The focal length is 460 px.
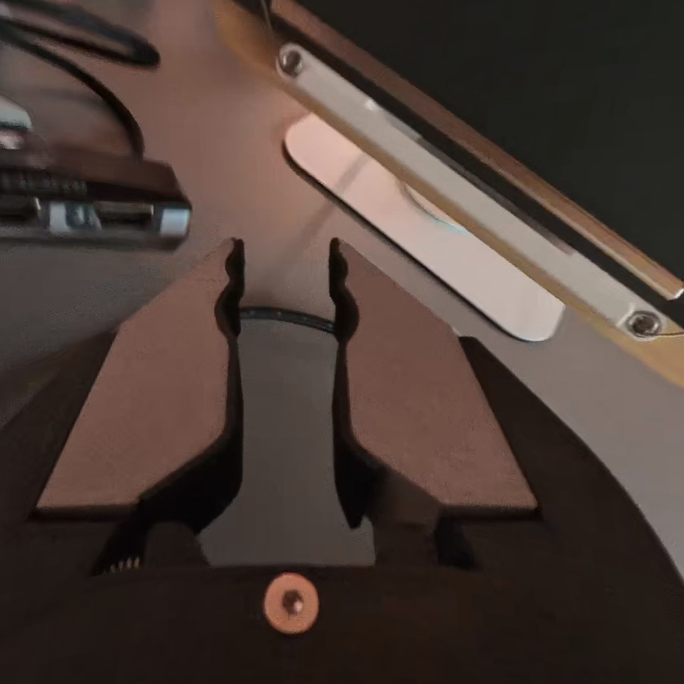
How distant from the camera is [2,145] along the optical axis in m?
0.10

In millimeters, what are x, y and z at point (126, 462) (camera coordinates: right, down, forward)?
(-33, 17, 68)

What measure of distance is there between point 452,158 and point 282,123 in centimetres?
16.5

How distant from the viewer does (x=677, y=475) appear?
1.020ft

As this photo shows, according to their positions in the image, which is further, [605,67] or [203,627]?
[605,67]

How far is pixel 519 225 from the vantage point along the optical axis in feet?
0.66

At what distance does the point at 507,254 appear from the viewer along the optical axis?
22.1cm

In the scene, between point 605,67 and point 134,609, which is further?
point 605,67

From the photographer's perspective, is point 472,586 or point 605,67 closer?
point 472,586

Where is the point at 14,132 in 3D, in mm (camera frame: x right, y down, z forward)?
(-91, -58, 111)

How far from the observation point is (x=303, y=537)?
203 millimetres

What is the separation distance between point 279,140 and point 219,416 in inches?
11.07

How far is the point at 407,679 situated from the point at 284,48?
22.3cm

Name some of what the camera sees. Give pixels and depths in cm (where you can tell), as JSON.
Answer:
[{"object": "black HDMI cable", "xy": [287, 315]}, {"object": "switch", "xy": [96, 212], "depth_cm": 10.4}]

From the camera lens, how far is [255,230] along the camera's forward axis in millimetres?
264

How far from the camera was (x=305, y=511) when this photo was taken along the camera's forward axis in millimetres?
208

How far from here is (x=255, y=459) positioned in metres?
0.21

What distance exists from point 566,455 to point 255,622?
52 millimetres
